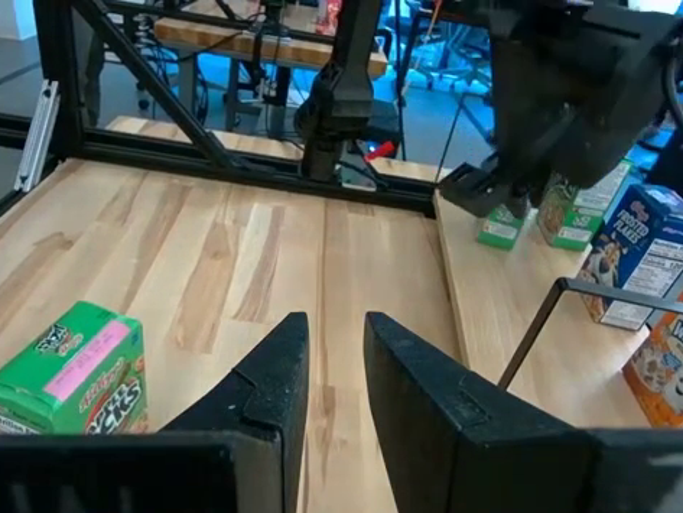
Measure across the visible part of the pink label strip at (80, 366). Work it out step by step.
Real size ~ 5.3 cm
Edges: (52, 395), (123, 324)
Apparent size = sqrt((123 - 52)**2 + (395 - 324)**2) = 100 px
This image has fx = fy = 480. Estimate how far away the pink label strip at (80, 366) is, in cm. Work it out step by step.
Distance from the camera = focal length * real size / apparent size = 480 * 5.3 / 100 = 25.4 cm
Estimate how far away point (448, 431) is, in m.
0.063
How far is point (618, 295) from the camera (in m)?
0.259
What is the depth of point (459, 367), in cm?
7.7
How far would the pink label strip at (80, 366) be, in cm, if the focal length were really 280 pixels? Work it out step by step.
Distance from the camera = focal length * real size / apparent size = 280 * 5.3 / 100 = 14.8 cm
